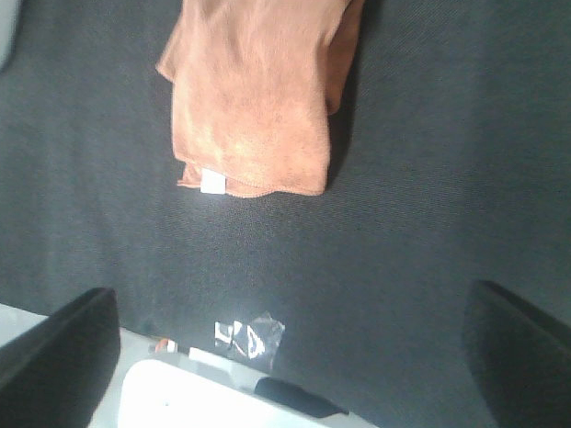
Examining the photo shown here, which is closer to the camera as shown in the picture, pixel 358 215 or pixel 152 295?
pixel 358 215

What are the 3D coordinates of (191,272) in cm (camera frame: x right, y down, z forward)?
(-8.1, 5.1, 40.2)

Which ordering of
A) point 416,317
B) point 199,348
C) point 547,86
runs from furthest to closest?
1. point 199,348
2. point 416,317
3. point 547,86

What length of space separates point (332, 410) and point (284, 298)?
0.090m

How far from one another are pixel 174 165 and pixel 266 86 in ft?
0.408

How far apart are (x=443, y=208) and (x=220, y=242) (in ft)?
0.593

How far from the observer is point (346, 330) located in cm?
34.9

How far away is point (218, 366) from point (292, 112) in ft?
0.737

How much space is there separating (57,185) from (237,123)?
226 mm

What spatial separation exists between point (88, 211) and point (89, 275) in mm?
62

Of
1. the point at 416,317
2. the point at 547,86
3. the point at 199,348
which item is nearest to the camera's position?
the point at 547,86

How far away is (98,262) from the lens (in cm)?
44.2

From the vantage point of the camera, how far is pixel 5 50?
470mm

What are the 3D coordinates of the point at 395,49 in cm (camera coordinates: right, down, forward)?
(7.8, -11.6, 32.2)

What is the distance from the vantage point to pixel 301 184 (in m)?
0.339

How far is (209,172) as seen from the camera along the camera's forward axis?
381mm

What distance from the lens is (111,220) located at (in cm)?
43.3

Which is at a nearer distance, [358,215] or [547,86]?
[547,86]

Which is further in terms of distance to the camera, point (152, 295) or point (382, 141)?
point (152, 295)

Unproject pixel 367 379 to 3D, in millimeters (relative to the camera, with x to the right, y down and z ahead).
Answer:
(60, 122, 345)

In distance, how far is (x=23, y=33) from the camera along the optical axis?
1.515ft

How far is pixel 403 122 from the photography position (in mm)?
323

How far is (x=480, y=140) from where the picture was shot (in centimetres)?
30.4
